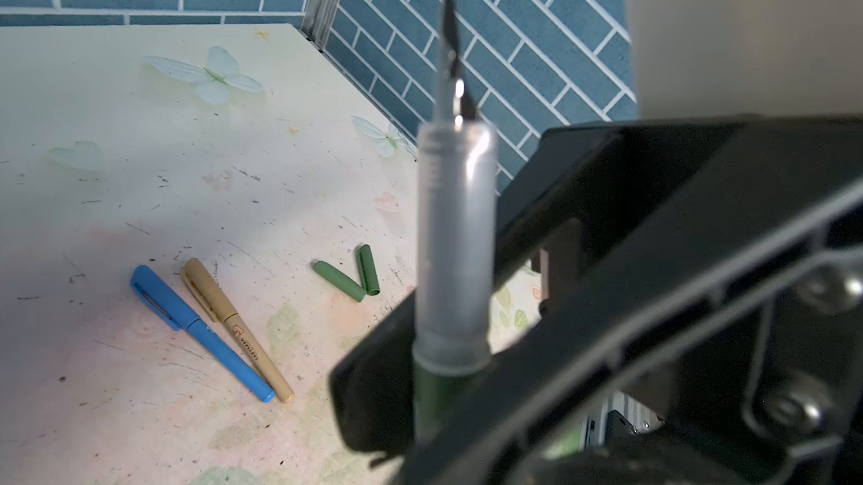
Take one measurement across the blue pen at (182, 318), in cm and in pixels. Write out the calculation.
True size ≈ 13.4 cm
Edges: (134, 272), (268, 401)
Size in pixels = √((268 − 134)² + (401 − 272)²) = 186 px
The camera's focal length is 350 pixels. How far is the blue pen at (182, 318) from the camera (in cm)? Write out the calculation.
Depth = focal length × true size ÷ size in pixels = 350 × 13.4 ÷ 186 = 25.2 cm
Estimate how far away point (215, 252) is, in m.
0.314
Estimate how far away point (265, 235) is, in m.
0.348
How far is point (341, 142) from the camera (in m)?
0.488
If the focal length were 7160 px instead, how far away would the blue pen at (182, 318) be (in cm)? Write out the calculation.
Depth = focal length × true size ÷ size in pixels = 7160 × 13.4 ÷ 186 = 515.8 cm
